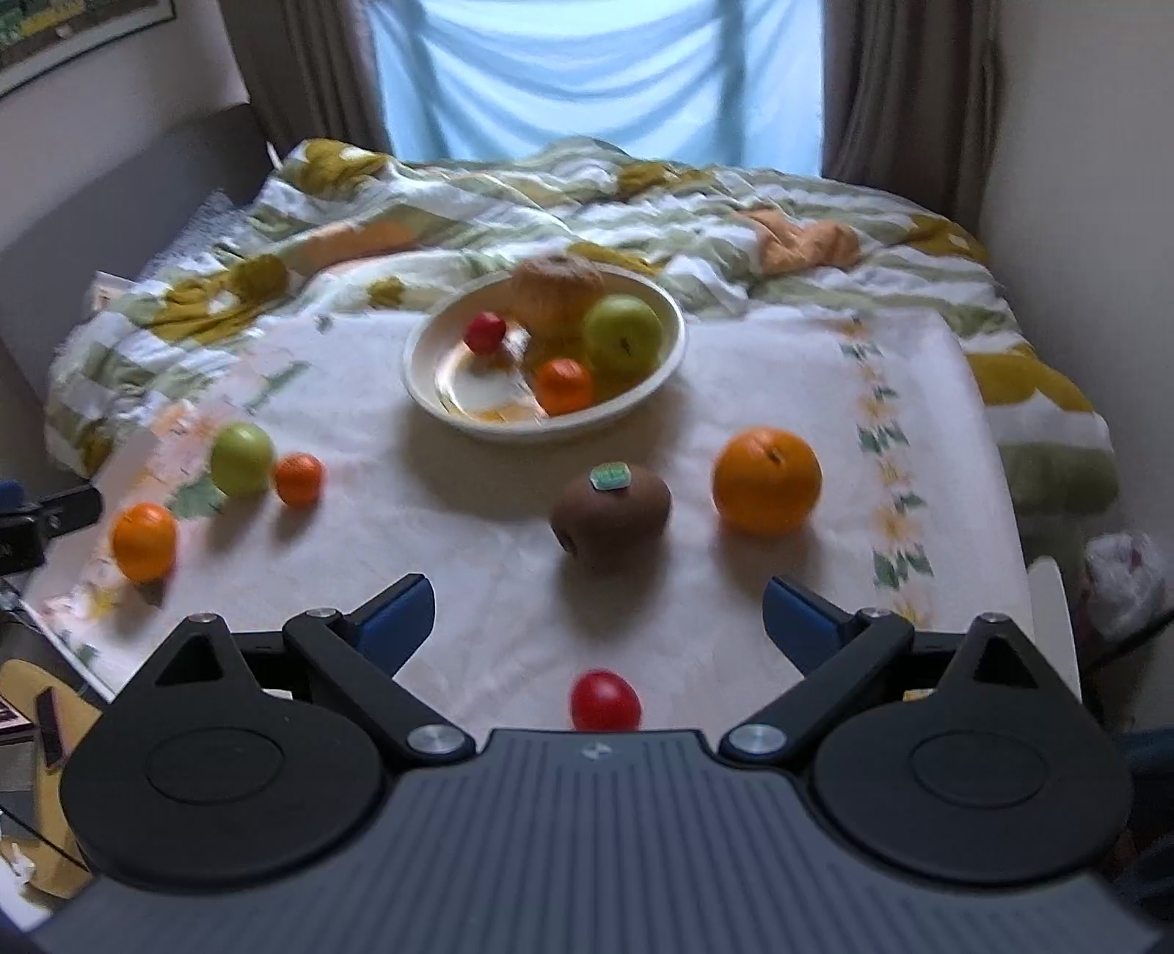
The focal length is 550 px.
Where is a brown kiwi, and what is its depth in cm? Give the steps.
Position in the image: (611, 507)
Edges: (558, 541), (663, 481)
Size in the image = sqrt((663 - 558)^2 + (541 - 481)^2) = 121 px
Real size ≈ 5.9 cm
Distance from the camera = focal length * real size / size in the image = 550 * 5.9 / 121 = 26.8 cm
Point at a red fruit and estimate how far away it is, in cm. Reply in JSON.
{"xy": [606, 701], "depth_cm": 20.3}
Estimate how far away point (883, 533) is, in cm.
26.8
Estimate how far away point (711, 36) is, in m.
1.112
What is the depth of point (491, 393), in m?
0.367
